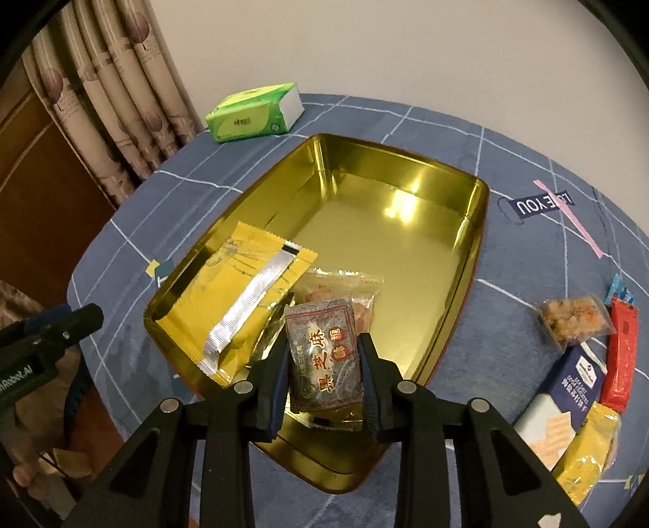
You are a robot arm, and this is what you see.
Operator: Estimate how far from the lens the spot at pixel 185,165 is.
Robot: 0.339 metres.
Operator: What's the spatial distance between the spot at pixel 375,231 and the spot at pixel 306,86?
Robot: 0.410 metres.
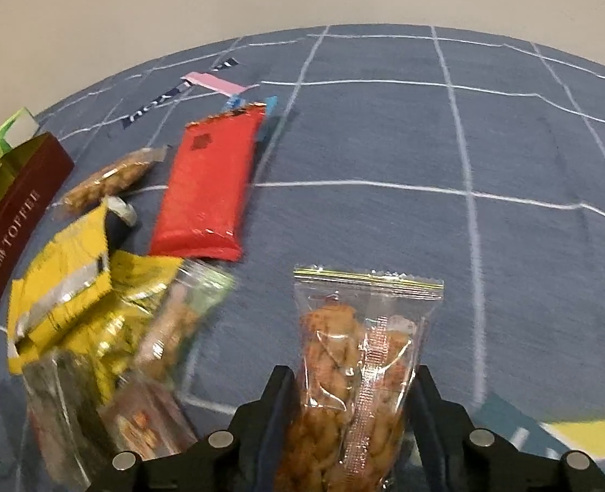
Operator: Estimate how far from the lens the spot at pixel 603,400 is.
Robot: 0.088 metres.
Operator: What's the spatial distance between the spot at pixel 206,147 and the spot at pixel 198,344?
Robot: 0.118 metres.
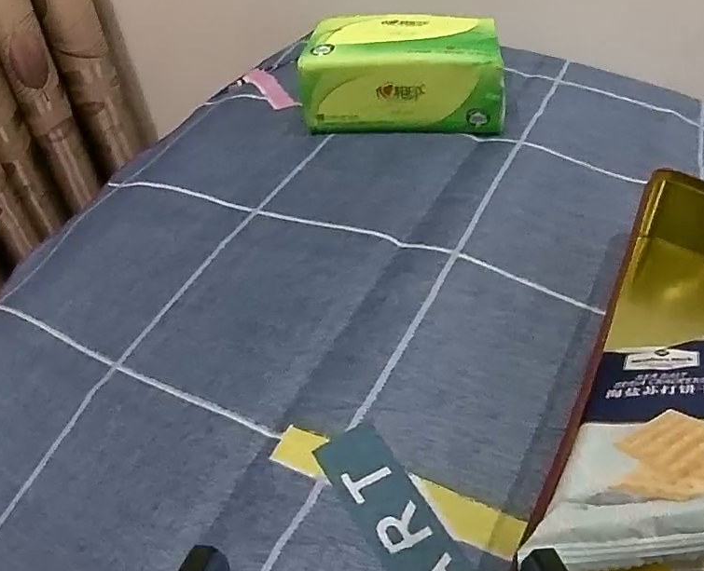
Operator: Estimate how far from the lens the spot at pixel 407,482 is.
Robot: 0.203 metres.
Operator: What's the spatial distance between the spot at pixel 418,26 and the spot at pixel 228,278?
Robot: 0.222 metres.
